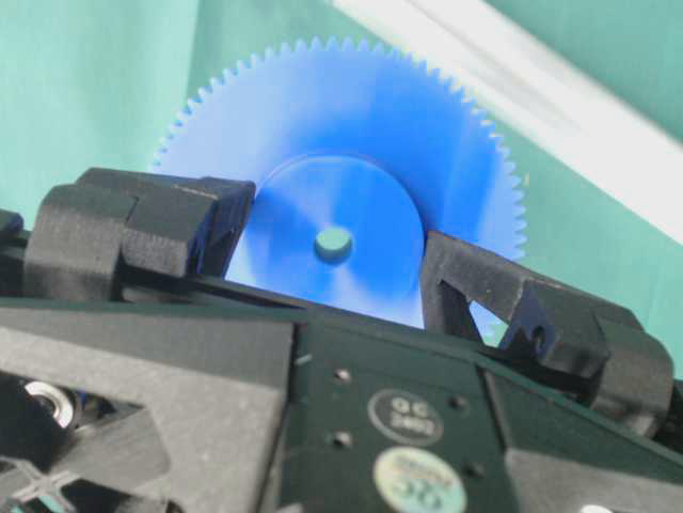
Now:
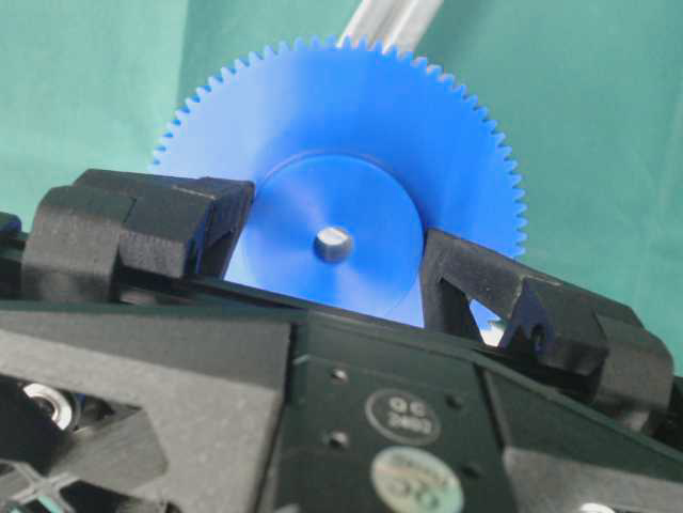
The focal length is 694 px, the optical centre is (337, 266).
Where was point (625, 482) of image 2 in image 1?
moved
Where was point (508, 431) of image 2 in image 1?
on the gripper
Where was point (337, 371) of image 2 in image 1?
moved
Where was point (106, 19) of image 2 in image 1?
out of view
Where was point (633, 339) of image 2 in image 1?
on the gripper
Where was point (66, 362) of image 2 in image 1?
moved
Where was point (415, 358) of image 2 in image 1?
on the gripper
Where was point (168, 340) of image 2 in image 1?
moved
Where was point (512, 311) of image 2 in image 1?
on the gripper
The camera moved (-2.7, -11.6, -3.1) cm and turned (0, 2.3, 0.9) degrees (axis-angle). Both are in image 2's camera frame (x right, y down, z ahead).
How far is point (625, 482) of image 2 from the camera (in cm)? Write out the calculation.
In image 1: it moved, so can't triangulate
Estimated depth ≈ 9.0 cm
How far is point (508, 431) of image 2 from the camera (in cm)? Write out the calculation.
In image 1: it moves with the camera, so can't triangulate
Estimated depth ≈ 9.1 cm
